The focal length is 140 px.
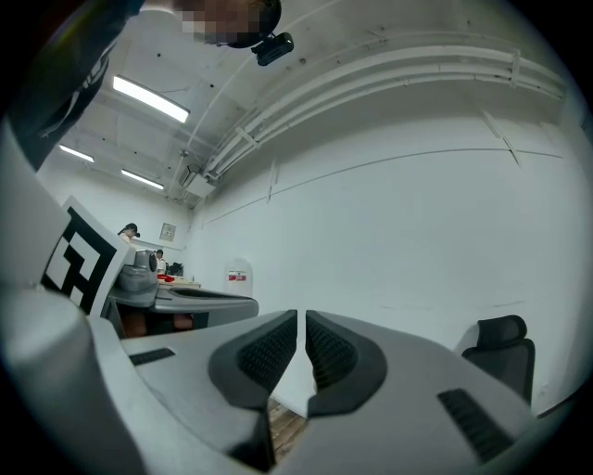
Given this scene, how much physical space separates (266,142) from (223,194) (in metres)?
1.485

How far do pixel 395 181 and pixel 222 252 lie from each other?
97.70 inches

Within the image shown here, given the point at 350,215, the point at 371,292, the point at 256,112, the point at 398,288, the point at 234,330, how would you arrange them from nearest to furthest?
the point at 234,330, the point at 398,288, the point at 371,292, the point at 350,215, the point at 256,112

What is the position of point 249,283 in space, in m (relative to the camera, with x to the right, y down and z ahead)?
(-0.544, 0.493, 1.517)

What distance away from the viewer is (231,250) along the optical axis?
6.680 feet

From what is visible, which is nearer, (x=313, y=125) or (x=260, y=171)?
(x=313, y=125)

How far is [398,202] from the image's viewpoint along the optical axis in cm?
84.3

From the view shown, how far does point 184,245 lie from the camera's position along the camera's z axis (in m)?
4.285

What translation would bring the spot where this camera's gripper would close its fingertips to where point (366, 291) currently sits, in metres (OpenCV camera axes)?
(0.465, 0.288, 0.735)

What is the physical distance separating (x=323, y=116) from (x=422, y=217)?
6.263 feet

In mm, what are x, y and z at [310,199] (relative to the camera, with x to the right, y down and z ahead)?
(132, -392, 1326)

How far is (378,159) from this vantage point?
99.9cm

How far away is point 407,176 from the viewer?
0.831 m

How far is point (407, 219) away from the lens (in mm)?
788

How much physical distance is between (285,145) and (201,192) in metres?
2.582

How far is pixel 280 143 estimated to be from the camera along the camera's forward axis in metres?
2.044

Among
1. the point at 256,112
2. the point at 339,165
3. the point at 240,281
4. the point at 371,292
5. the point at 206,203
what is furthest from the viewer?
the point at 206,203

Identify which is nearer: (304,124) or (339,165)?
(339,165)

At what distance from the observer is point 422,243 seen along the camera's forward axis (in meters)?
0.701

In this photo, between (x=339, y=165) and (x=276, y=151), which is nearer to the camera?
(x=339, y=165)

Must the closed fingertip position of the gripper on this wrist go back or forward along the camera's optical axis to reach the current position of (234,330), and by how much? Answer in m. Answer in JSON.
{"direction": "back", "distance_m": 0.040}

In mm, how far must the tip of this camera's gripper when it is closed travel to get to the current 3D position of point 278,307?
1276

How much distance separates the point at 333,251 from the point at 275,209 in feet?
2.927

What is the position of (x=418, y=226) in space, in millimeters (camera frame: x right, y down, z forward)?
(780, -87, 735)

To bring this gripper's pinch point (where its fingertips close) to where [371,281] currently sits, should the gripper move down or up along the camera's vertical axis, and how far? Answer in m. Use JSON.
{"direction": "down", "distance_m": 0.220}

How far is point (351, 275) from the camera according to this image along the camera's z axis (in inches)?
36.70

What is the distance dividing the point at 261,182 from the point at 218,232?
1.364 meters
